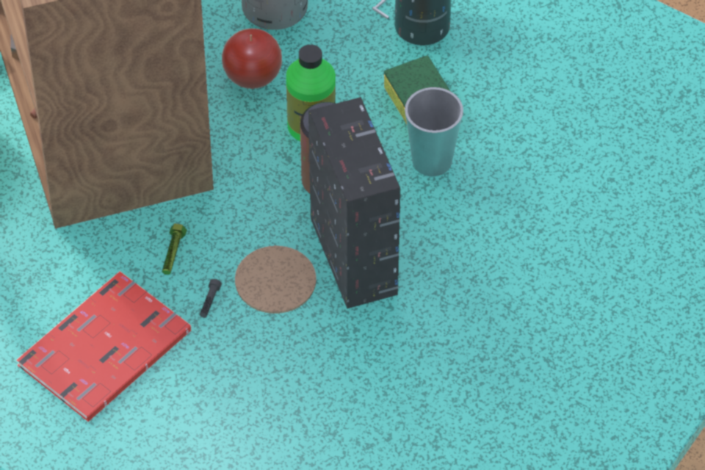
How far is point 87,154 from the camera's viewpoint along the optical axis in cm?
340.7

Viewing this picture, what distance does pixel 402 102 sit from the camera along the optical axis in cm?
358.6

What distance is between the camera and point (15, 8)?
11.272 ft

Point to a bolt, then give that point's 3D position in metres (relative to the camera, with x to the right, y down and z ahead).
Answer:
(210, 297), at (-0.175, 0.076, 3.426)

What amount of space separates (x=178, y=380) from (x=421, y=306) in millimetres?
315

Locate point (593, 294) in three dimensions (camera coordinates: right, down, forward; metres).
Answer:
(0.297, 0.073, 3.444)

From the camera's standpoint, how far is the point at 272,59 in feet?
11.795

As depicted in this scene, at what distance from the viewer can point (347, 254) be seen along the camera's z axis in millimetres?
3338

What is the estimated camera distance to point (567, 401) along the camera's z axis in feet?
10.990

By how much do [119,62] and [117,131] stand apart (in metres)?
0.128

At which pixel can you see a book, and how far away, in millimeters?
[103,346], 3383 millimeters

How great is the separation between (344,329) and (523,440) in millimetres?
266

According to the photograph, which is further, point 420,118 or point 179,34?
point 420,118

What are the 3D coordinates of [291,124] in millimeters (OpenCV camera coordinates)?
(-78, -142, 3572)

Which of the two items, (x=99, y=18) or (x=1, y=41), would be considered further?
(x=1, y=41)

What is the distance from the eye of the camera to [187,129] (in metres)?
3.428

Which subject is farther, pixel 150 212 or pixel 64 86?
pixel 150 212

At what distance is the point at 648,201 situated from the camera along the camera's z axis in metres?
3.529

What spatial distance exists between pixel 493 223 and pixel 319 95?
272mm
